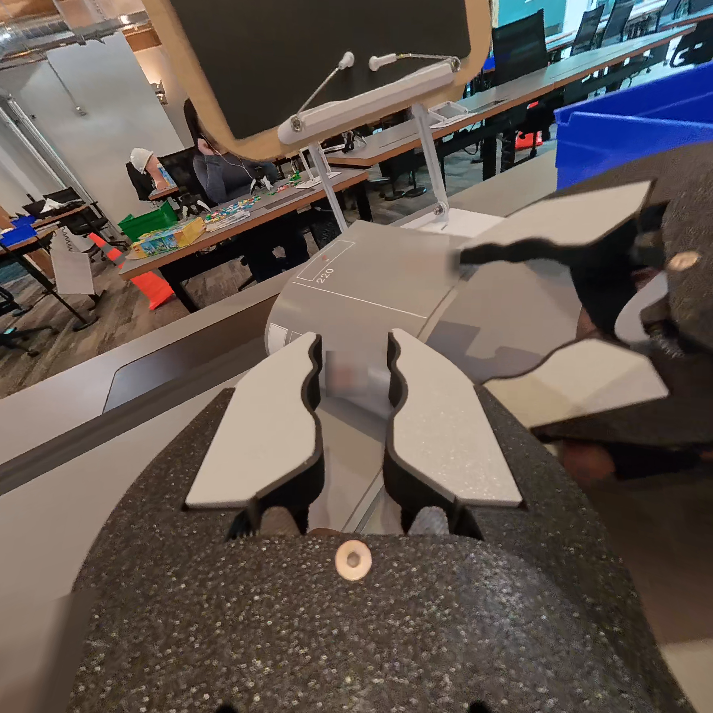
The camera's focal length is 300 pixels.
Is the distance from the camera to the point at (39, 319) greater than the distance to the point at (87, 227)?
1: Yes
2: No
2

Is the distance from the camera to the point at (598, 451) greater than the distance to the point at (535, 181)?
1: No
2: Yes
1

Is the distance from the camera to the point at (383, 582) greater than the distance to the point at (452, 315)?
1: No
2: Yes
1

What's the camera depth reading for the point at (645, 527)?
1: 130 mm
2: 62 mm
1

